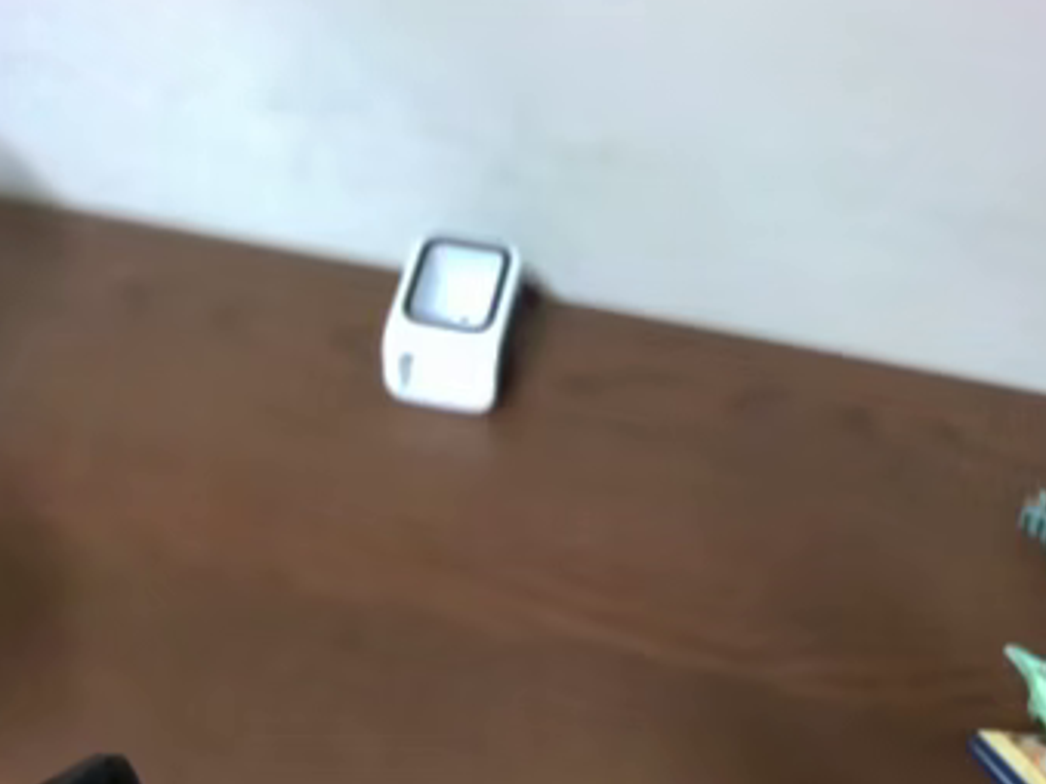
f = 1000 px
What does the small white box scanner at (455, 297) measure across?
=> ~88 mm
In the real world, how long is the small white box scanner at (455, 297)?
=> ~134 mm
